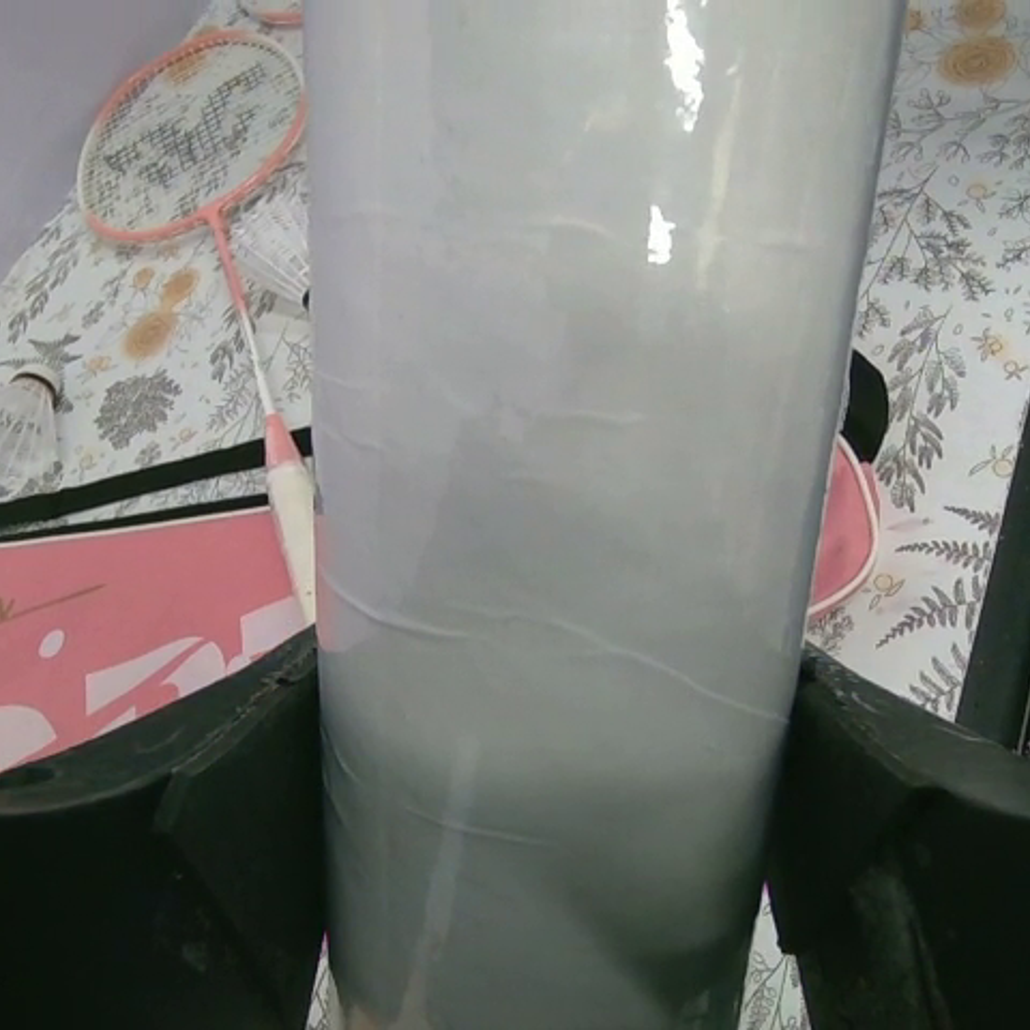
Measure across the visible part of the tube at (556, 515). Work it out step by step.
Actual size ≈ 5.4 cm
Edges: (322, 515), (820, 515)
Size in the image = 820 - 322 = 498 px
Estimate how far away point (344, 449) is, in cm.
8.5
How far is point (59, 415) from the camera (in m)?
0.546
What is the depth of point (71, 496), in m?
0.506
